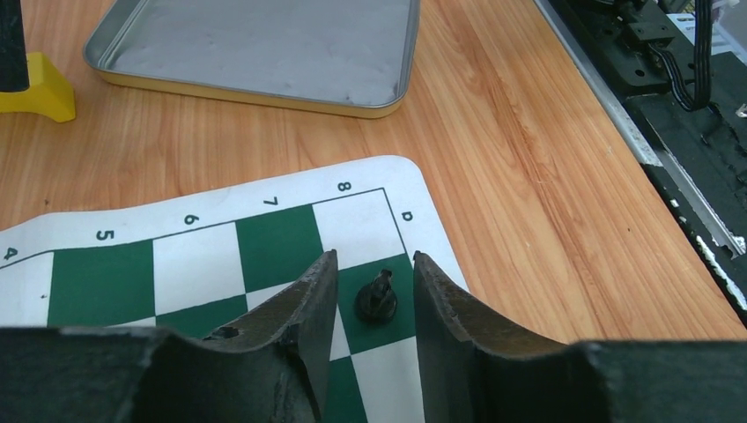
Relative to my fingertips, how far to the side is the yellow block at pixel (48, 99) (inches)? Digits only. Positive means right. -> -7
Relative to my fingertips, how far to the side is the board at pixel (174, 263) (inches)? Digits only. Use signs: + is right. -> -4
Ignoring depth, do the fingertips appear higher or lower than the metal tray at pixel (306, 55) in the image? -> lower
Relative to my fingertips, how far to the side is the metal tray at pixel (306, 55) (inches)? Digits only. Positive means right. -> -2
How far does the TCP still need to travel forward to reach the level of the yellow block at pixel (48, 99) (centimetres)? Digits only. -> 8
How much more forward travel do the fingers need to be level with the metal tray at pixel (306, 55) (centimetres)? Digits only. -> 14
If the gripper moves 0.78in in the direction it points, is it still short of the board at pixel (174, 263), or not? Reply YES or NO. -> NO
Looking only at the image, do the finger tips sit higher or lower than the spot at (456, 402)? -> higher
